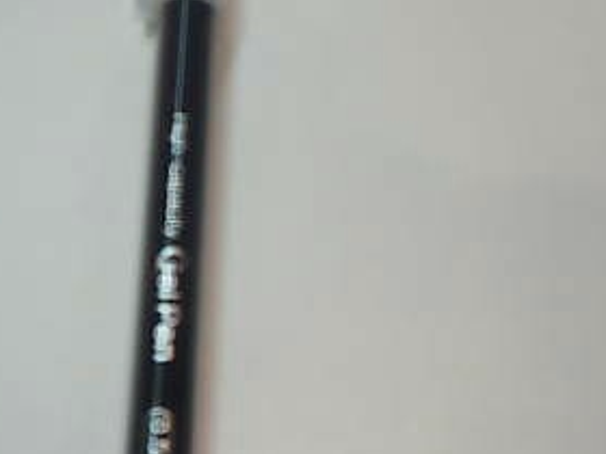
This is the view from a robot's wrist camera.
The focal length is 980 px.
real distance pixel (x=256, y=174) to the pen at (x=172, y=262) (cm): 2.0
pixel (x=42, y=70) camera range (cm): 13.7
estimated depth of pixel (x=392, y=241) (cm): 13.2
